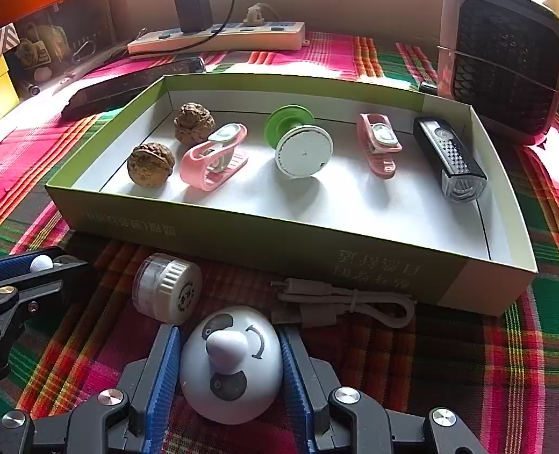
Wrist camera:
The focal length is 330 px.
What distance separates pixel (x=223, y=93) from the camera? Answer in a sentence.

In camera coordinates, pixel (x=223, y=93) has a depth of 24.2 cm.

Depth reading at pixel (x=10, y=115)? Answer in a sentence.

Pixel (x=10, y=115) is at a depth of 34.1 cm.

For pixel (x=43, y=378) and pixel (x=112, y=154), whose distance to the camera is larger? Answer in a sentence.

Comparing how far pixel (x=43, y=378) and pixel (x=112, y=154) are from the camera, the farther is pixel (x=112, y=154).

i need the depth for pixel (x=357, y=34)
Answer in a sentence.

In this image, the depth of pixel (x=357, y=34) is roughly 48.8 cm.

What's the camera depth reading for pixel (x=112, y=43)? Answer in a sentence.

Pixel (x=112, y=43) is at a depth of 52.9 cm.

